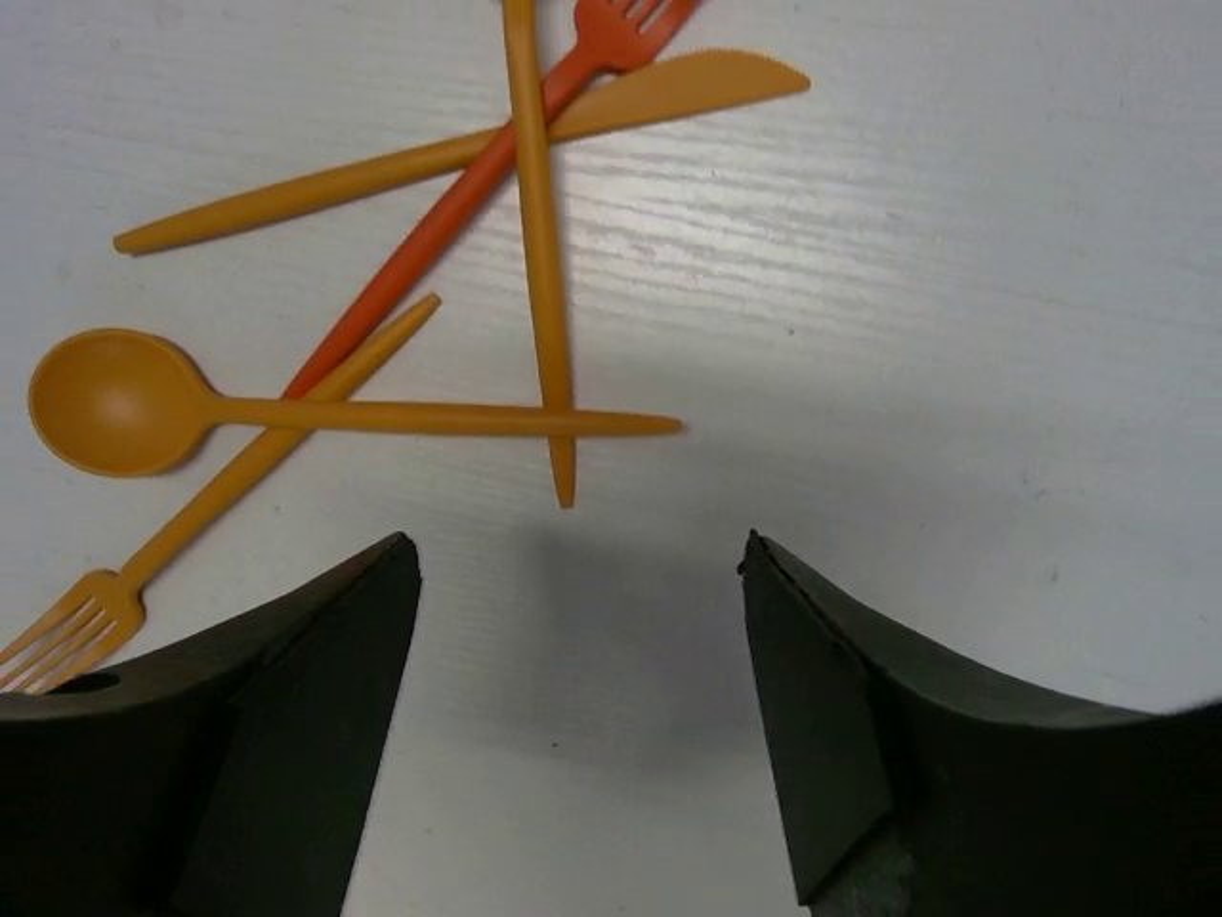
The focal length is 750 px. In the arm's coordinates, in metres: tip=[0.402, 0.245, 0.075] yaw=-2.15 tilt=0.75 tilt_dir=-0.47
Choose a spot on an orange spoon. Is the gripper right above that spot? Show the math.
Orange spoon: pixel (125, 402)
Going straight down, the gripper lands at: (612, 499)
Offset right in the image ~ -0.135 m
Offset up in the image ~ 0.027 m
Image right, in the arm's axes = (cos(yaw), sin(yaw)) = (cos(-2.15), sin(-2.15)) = (-0.547, -0.837)
Image up, in the arm's axes = (-sin(yaw), cos(yaw)) = (0.837, -0.547)
Move = offset right * image right + offset up * image up = -0.135 * (-0.547, -0.837) + 0.027 * (0.837, -0.547) = (0.096, 0.098) m
Target = tip + move = (0.402, 0.245) + (0.096, 0.098) = (0.498, 0.343) m
Length of the move = sqrt(0.096**2 + 0.098**2) = 0.137 m
Lined up (within 0.02 m)? 0.137 >= 0.02, so no
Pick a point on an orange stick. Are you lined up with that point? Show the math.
Orange stick: pixel (539, 251)
Going straight down, the gripper lands at: (612, 499)
Offset right in the image ~ -0.017 m
Offset up in the image ~ 0.065 m
Image right, in the arm's axes = (cos(yaw), sin(yaw)) = (cos(-2.15), sin(-2.15)) = (-0.547, -0.837)
Image up, in the arm's axes = (-sin(yaw), cos(yaw)) = (0.837, -0.547)
Move = offset right * image right + offset up * image up = -0.017 * (-0.547, -0.837) + 0.065 * (0.837, -0.547) = (0.064, -0.021) m
Target = tip + move = (0.402, 0.245) + (0.064, -0.021) = (0.466, 0.224) m
Length of the move = sqrt(0.064**2 + (-0.021)**2) = 0.067 m
Lined up (within 0.02 m)? 0.067 >= 0.02, so no
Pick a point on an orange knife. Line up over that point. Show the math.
Orange knife: pixel (480, 144)
Going straight down, the gripper lands at: (612, 499)
Offset right in the image ~ -0.033 m
Offset up in the image ~ 0.093 m
Image right, in the arm's axes = (cos(yaw), sin(yaw)) = (cos(-2.15), sin(-2.15)) = (-0.547, -0.837)
Image up, in the arm's axes = (-sin(yaw), cos(yaw)) = (0.837, -0.547)
Move = offset right * image right + offset up * image up = -0.033 * (-0.547, -0.837) + 0.093 * (0.837, -0.547) = (0.096, -0.023) m
Target = tip + move = (0.402, 0.245) + (0.096, -0.023) = (0.498, 0.222) m
Length of the move = sqrt(0.096**2 + (-0.023)**2) = 0.099 m
Lined up already (within 0.02 m)? 0.099 >= 0.02, so no
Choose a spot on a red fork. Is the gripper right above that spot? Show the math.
Red fork: pixel (480, 182)
Going straight down, the gripper lands at: (612, 499)
Offset right in the image ~ -0.033 m
Offset up in the image ~ 0.083 m
Image right, in the arm's axes = (cos(yaw), sin(yaw)) = (cos(-2.15), sin(-2.15)) = (-0.547, -0.837)
Image up, in the arm's axes = (-sin(yaw), cos(yaw)) = (0.837, -0.547)
Move = offset right * image right + offset up * image up = -0.033 * (-0.547, -0.837) + 0.083 * (0.837, -0.547) = (0.088, -0.018) m
Target = tip + move = (0.402, 0.245) + (0.088, -0.018) = (0.490, 0.227) m
Length of the move = sqrt(0.088**2 + (-0.018)**2) = 0.090 m
Lined up (within 0.02 m)? 0.090 >= 0.02, so no
